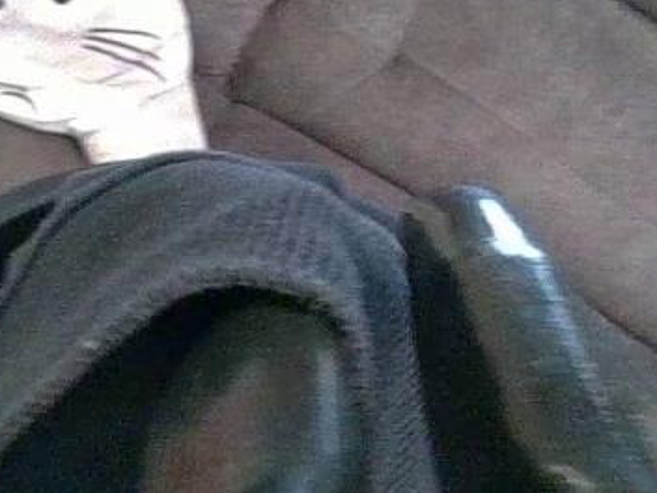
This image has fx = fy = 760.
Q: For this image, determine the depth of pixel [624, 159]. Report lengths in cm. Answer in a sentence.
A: Pixel [624, 159] sits 87.5 cm from the camera.
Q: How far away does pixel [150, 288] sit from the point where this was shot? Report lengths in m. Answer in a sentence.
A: Pixel [150, 288] is at a depth of 0.067 m.
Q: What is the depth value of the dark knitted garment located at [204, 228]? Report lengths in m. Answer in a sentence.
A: In camera coordinates, the dark knitted garment located at [204, 228] has a depth of 0.073 m.
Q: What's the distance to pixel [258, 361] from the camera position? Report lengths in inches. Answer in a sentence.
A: Relative to the camera, pixel [258, 361] sits at a depth of 2.4 in.
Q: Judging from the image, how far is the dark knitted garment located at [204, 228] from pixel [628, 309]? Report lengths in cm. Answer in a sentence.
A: The dark knitted garment located at [204, 228] and pixel [628, 309] sit about 93.3 cm from each other.
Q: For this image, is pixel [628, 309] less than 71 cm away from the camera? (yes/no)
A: no
